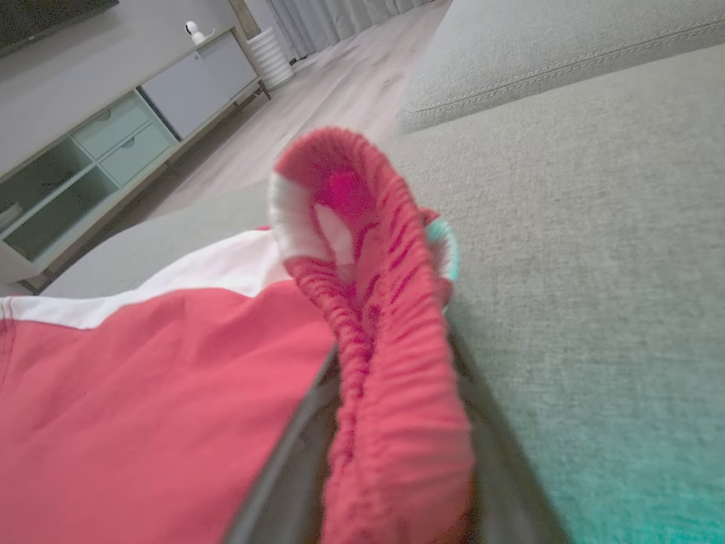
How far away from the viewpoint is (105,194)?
1928mm

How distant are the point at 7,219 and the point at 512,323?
2.148 m

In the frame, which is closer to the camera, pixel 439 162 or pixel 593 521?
pixel 593 521

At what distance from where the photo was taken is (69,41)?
211.0 cm

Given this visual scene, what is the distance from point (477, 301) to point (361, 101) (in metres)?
1.870

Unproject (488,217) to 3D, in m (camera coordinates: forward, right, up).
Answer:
(0.144, 0.049, 0.021)

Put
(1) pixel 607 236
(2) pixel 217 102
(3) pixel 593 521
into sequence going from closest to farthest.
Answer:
(3) pixel 593 521 → (1) pixel 607 236 → (2) pixel 217 102

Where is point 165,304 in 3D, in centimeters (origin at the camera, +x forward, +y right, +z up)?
(18.4, -9.4, -1.6)

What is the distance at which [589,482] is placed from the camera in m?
0.069

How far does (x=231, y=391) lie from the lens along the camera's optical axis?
0.437ft

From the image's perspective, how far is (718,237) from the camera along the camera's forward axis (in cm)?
9.3

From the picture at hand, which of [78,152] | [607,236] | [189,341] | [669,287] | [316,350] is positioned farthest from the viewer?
[78,152]

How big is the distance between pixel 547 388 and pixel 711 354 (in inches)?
1.42

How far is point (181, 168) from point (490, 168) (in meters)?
2.740

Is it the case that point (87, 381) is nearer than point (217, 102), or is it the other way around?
point (87, 381)

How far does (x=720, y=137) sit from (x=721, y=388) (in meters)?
0.102

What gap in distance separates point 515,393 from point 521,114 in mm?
179

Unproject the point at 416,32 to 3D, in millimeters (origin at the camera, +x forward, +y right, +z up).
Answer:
(2385, 338, 1481)

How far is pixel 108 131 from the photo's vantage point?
6.268 feet

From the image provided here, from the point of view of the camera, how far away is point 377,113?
5.159 ft

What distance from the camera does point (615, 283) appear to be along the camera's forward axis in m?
0.097

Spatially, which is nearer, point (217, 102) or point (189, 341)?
point (189, 341)

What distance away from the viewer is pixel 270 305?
0.153m
